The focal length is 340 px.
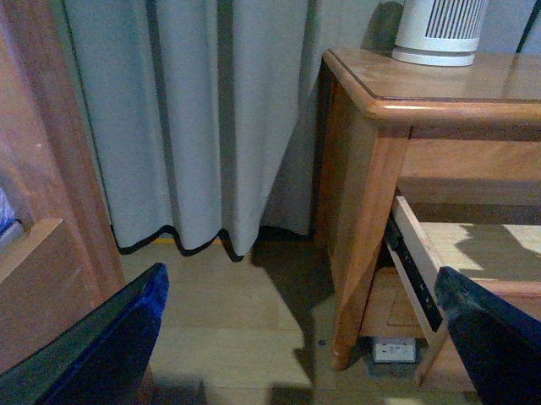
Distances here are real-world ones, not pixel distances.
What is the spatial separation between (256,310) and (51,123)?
558 mm

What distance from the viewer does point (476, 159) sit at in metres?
0.388

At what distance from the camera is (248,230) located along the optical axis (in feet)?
2.730

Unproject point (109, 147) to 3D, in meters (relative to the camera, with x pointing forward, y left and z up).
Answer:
(0.702, 0.336, 0.126)

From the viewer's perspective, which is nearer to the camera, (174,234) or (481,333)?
(481,333)

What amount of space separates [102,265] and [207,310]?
0.373 meters

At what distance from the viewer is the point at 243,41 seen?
1.969ft

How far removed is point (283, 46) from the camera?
65.4 centimetres

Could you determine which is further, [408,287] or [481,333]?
[408,287]

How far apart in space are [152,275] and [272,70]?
0.647m

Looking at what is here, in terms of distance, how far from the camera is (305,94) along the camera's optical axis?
709mm

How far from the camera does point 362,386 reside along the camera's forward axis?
59.7 centimetres

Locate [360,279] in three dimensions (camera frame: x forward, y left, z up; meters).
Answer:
(0.489, -0.131, -0.105)

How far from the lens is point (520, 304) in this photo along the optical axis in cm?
31.7

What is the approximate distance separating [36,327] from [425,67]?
0.609 meters

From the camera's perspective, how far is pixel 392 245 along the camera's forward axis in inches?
16.78

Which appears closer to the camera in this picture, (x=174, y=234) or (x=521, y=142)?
(x=521, y=142)

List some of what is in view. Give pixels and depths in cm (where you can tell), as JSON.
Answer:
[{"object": "nightstand", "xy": [423, 84]}, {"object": "floor socket", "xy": [390, 348], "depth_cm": 62.3}]
